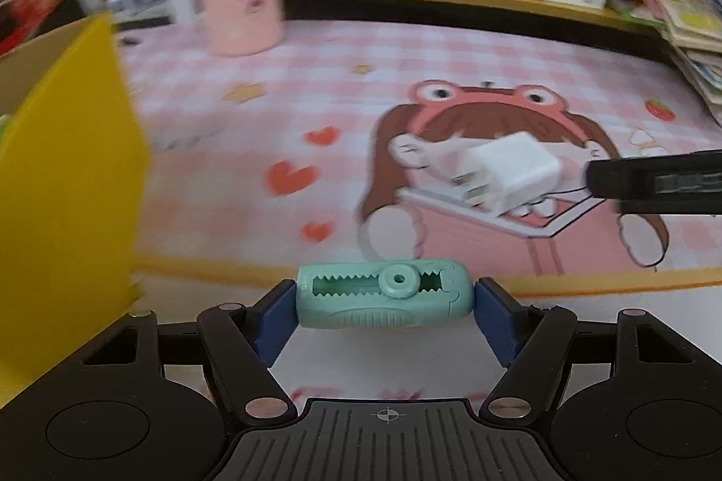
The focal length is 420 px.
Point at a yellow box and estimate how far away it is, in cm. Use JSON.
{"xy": [49, 193], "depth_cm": 12.8}
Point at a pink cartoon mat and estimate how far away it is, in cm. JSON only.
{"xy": [332, 93], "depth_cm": 34.8}
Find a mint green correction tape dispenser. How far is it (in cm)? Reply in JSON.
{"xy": [385, 295], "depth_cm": 13.5}
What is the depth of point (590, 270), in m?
0.22
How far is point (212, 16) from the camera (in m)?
0.38
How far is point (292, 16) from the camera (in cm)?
50.0
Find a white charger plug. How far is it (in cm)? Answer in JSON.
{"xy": [507, 170], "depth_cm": 23.7}
